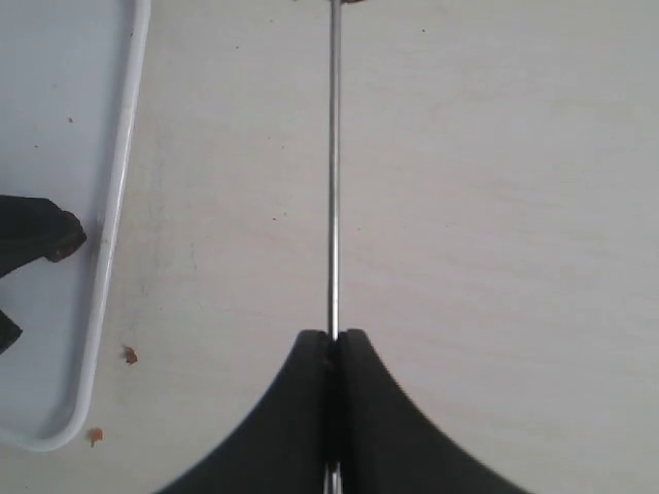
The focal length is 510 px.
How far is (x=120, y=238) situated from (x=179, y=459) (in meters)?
0.116

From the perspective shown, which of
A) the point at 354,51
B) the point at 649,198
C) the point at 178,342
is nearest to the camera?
the point at 649,198

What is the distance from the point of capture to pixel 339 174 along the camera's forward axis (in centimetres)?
23.8

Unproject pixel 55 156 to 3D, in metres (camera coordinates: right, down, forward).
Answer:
(-0.144, -0.037, 0.270)

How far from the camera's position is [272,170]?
24.5cm

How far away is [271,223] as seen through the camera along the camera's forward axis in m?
0.246

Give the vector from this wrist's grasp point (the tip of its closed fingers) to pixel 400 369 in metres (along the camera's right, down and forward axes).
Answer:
(0.031, 0.032, 0.113)

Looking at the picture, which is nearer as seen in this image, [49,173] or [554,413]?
[554,413]

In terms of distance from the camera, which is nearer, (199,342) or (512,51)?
(512,51)

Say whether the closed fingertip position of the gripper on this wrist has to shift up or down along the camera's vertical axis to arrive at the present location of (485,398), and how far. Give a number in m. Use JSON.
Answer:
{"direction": "down", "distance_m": 0.042}

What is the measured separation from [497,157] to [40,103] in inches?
9.23

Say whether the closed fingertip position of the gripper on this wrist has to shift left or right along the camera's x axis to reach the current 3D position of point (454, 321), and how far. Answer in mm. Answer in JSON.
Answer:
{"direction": "right", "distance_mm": 55}

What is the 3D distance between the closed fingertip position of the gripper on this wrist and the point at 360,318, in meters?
0.117

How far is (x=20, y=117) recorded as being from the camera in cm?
27.5

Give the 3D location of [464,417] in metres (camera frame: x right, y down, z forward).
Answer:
(0.061, 0.085, 0.227)

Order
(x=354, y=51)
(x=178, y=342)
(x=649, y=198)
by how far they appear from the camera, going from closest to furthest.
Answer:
1. (x=649, y=198)
2. (x=354, y=51)
3. (x=178, y=342)

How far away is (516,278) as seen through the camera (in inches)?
8.71

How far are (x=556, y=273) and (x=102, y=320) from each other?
21.6cm

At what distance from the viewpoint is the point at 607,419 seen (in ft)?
0.703

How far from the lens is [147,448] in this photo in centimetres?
26.2

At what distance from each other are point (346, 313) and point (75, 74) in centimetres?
18.7

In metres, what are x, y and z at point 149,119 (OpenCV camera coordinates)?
(-0.090, -0.054, 0.259)

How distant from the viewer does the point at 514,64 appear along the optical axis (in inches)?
8.67

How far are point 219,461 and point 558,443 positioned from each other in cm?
19.8

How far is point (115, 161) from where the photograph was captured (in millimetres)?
254

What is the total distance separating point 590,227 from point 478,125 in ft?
0.209

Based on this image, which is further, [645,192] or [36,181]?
[36,181]
